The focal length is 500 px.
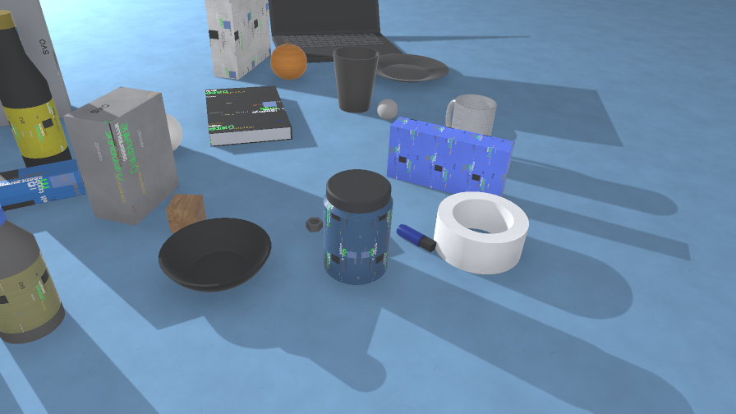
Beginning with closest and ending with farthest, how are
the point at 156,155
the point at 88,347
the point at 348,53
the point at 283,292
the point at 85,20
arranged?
the point at 88,347, the point at 283,292, the point at 156,155, the point at 348,53, the point at 85,20

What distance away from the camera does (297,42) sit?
1.332 metres

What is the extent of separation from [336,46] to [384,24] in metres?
0.335

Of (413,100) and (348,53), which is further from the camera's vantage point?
(413,100)

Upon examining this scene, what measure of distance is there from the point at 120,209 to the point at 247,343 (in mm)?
279

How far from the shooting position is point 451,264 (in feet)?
2.027

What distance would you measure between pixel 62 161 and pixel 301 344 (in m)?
0.467

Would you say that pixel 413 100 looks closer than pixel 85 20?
Yes

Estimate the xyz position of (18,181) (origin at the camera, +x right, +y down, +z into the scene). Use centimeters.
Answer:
(-46.3, -3.4, 66.2)

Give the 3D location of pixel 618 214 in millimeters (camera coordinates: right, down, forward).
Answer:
(365, 11, 729)

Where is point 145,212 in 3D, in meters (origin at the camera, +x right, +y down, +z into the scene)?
(-0.298, 0.007, 0.671)

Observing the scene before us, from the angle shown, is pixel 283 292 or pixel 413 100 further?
pixel 413 100

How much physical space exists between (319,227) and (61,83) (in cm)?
58.2

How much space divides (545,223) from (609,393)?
0.277 metres

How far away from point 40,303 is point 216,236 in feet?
0.640

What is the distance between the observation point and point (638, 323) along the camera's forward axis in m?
0.550

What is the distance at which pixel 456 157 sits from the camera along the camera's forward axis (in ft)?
2.372

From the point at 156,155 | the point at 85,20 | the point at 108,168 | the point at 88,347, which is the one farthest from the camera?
the point at 85,20

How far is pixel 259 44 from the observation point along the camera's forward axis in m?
1.195

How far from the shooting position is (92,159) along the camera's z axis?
61.1 cm

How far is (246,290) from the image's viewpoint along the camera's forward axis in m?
0.565

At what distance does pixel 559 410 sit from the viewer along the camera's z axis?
45.5cm

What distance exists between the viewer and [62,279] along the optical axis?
56.6 centimetres
